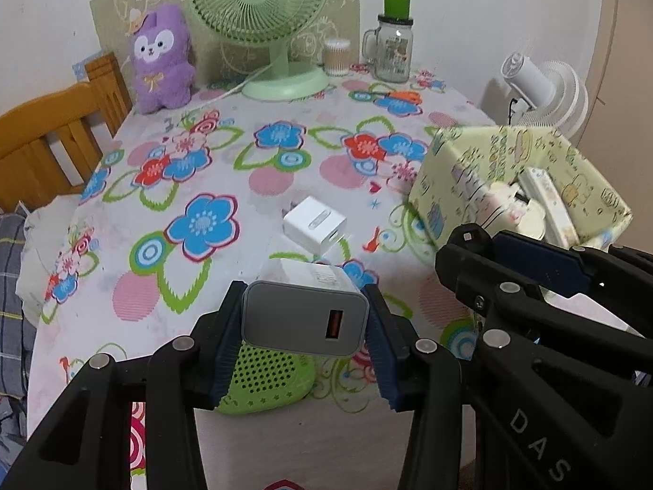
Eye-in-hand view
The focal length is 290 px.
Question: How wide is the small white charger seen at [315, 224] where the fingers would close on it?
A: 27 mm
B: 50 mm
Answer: B

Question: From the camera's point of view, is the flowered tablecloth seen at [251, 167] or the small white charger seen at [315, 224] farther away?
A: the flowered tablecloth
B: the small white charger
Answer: A

